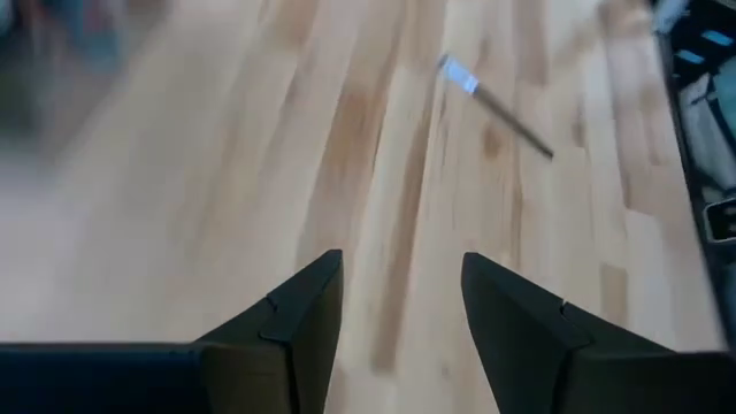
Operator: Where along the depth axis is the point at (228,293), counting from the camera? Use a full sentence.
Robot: The z-distance from the camera to the point at (228,293) is 24.4 cm.
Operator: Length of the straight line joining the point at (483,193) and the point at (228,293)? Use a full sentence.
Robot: The distance from the point at (483,193) to the point at (228,293) is 22.7 cm.
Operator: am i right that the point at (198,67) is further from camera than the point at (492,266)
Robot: yes
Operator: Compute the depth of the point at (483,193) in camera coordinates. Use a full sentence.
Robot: As far as I can tell, the point at (483,193) is 33.7 cm from the camera.
